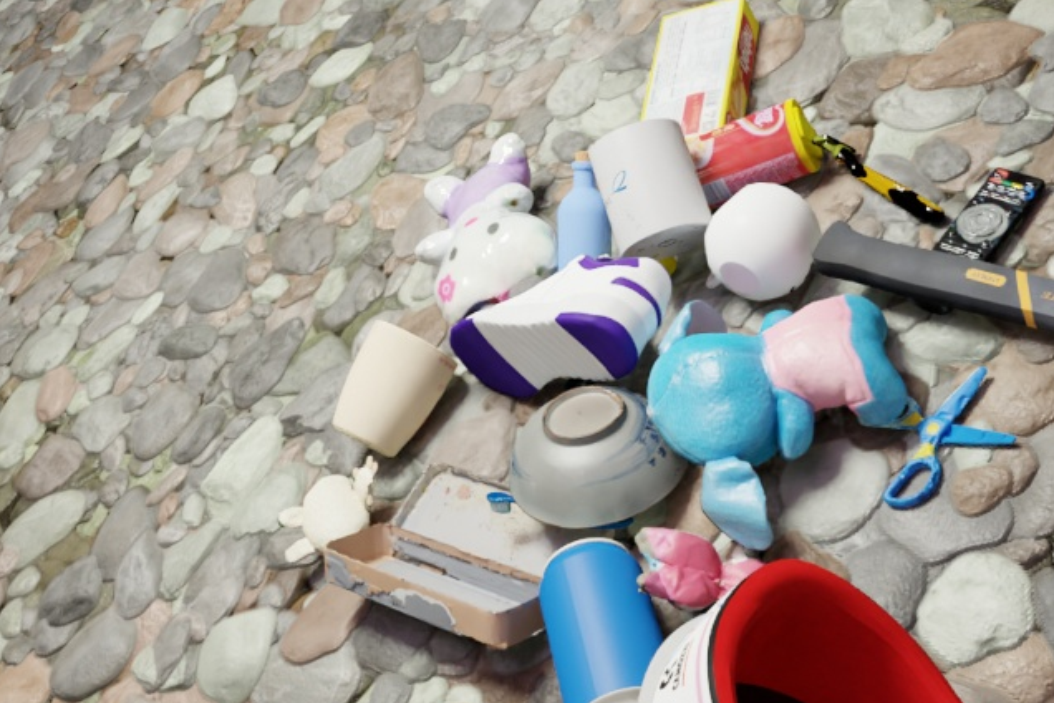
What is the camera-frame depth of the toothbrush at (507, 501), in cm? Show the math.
Opposite edges: (485, 498), (631, 523)
True size across the line of sight ≈ 11.6 cm
Apparent size = √((631 − 485)² + (523 − 498)²) = 148 px
Focal length ≈ 1520 px
Distance from the camera = focal length × true size ÷ apparent size = 1520 × 11.6 ÷ 148 = 119.1 cm
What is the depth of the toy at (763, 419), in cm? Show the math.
Opposite edges: (681, 457), (870, 299)
True size across the line of sight ≈ 18.3 cm
Apparent size = √((870 − 681)² + (457 − 299)²) = 246 px
Distance from the camera = focal length × true size ÷ apparent size = 1520 × 18.3 ÷ 246 = 113.1 cm
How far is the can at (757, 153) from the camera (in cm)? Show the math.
Opposite edges: (698, 179), (818, 133)
True size across the line of sight ≈ 11.4 cm
Apparent size = √((818 − 698)² + (179 − 133)²) = 129 px
Distance from the camera = focal length × true size ÷ apparent size = 1520 × 11.4 ÷ 129 = 134.3 cm
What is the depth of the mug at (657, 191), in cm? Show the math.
Opposite edges: (649, 119), (684, 264)
True size across the line of sight ≈ 12.9 cm
Apparent size = √((684 − 649)² + (264 − 119)²) = 149 px
Distance from the camera = focal length × true size ÷ apparent size = 1520 × 12.9 ÷ 149 = 131.6 cm
